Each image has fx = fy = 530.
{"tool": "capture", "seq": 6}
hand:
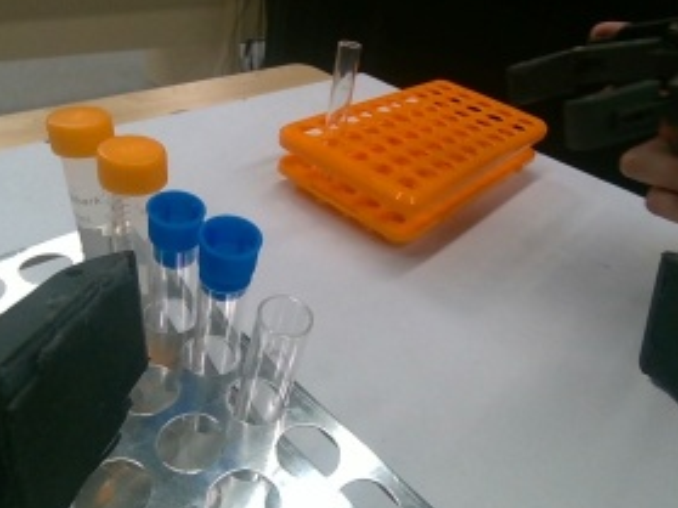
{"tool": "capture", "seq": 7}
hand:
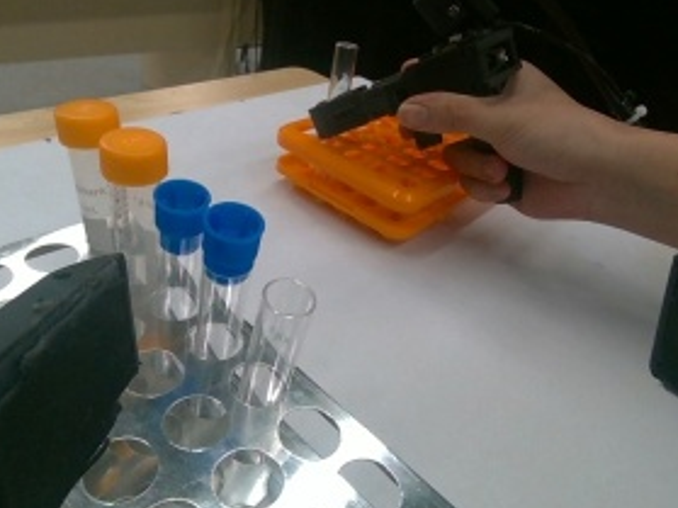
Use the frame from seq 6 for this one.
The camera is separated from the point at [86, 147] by 6.8 inches.
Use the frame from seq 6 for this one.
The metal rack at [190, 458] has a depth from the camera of 5.6 inches.
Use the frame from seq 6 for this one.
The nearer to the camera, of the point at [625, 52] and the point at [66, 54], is the point at [625, 52].
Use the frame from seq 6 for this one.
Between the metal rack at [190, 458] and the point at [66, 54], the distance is 65.8 inches.
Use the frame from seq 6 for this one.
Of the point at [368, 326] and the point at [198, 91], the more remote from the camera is the point at [198, 91].
